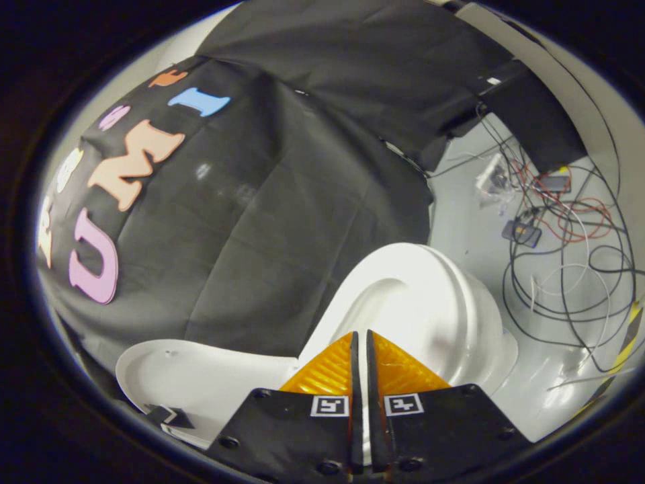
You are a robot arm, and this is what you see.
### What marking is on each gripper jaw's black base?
Each has a square black-and-white marker tag.

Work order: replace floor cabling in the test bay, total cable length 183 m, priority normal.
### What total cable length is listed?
The total cable length listed is 183 m.

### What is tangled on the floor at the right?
Cables and wires

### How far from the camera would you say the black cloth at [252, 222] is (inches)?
27.6 inches

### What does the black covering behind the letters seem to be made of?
It seems to be made of fabric.

